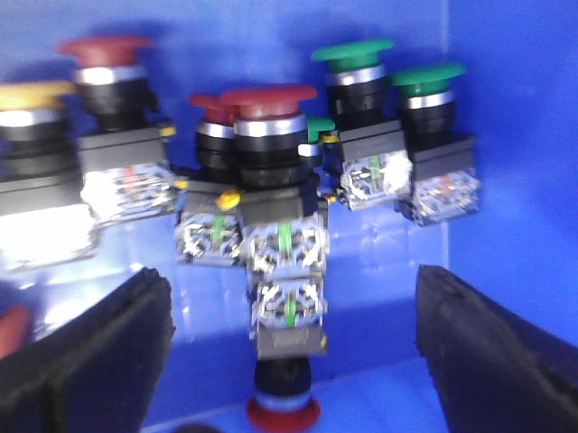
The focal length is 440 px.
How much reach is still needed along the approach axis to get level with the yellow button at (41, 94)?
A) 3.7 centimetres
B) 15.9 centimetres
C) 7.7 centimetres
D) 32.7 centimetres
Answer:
C
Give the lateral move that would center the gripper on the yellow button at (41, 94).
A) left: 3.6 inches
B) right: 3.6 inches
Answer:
A
